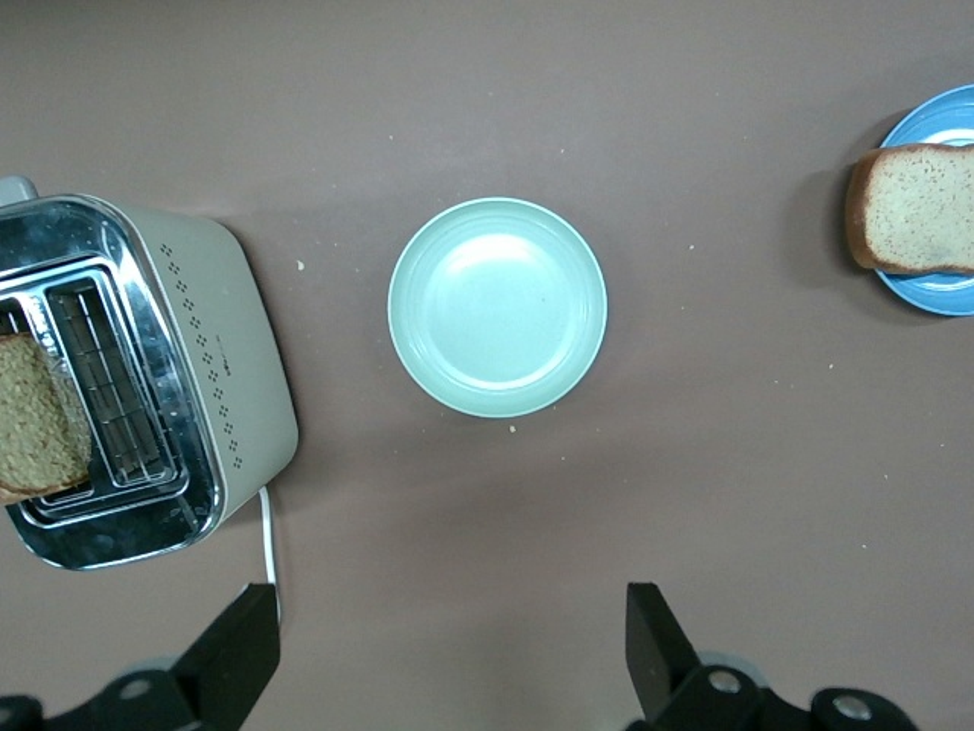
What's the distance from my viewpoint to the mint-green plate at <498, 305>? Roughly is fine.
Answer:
I'd say 55 centimetres.
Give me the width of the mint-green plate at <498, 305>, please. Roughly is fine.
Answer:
roughly 20 centimetres
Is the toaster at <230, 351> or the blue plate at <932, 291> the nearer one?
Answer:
That's the toaster.
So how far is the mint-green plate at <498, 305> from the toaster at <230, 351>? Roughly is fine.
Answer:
Around 23 centimetres, point to point.
